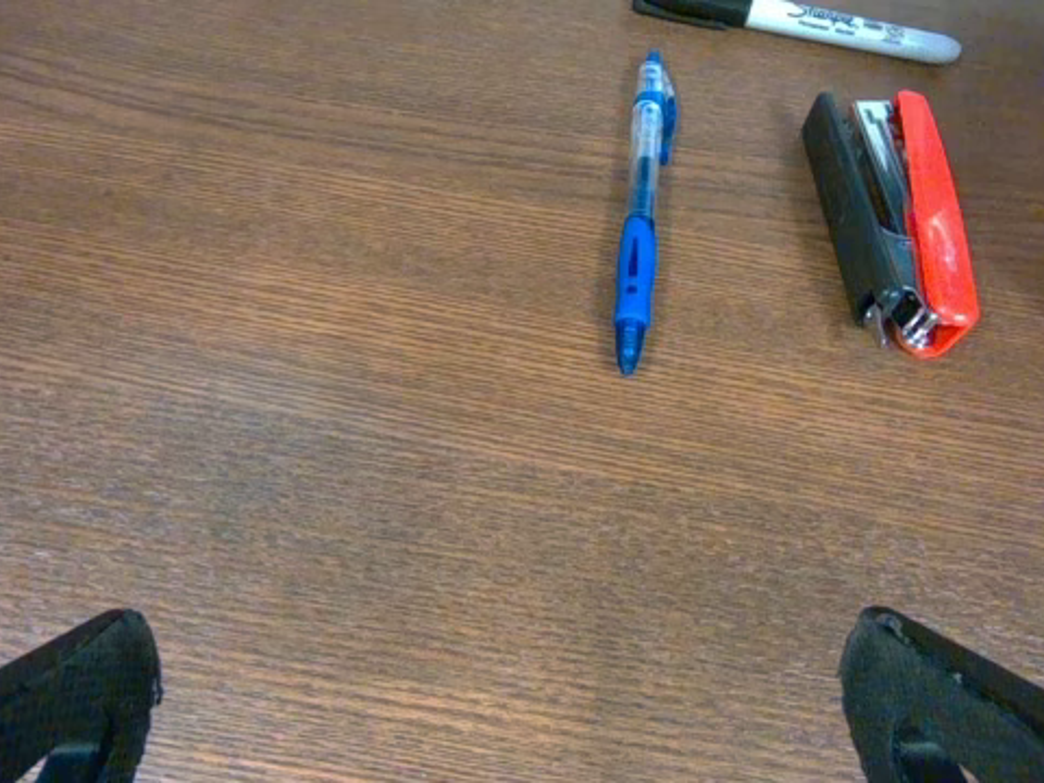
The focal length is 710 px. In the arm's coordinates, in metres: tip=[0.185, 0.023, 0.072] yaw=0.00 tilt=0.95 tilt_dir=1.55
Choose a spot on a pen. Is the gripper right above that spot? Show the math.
Pen: at (653, 107)
Spot straight below the gripper: (489, 699)
Offset right in the image: about 0.054 m
Offset up in the image: about 0.198 m
Image right, in the arm's axes = (cos(yaw), sin(yaw)) = (cos(0.00), sin(0.00)) = (1.000, 0.000)
Image up, in the arm's axes = (-sin(yaw), cos(yaw)) = (0.000, 1.000)
Move = offset right * image right + offset up * image up = 0.054 * (1.000, 0.000) + 0.198 * (0.000, 1.000) = (0.054, 0.198) m
Goal = tip + move = (0.185, 0.023) + (0.054, 0.198) = (0.239, 0.221) m
Distance to move = sqrt(0.054^2 + 0.198^2) = 0.205 m
Lined up (within 0.02 m)? 0.205 >= 0.02, so no
